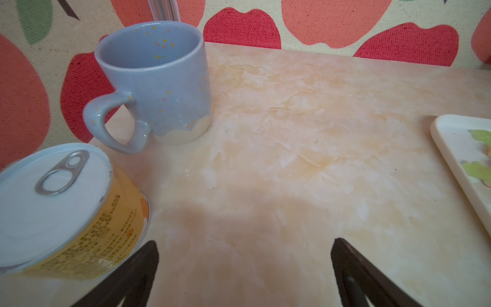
What 3D move, in the hand's own frame, puts the fingertips on the mug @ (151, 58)? left 0.102 meters, up 0.088 meters, forward 0.153 meters
Right or left: which way to slide the gripper toward the tin can? left
Tell me the along-axis distance from the gripper's tips to the tin can. 0.013 meters
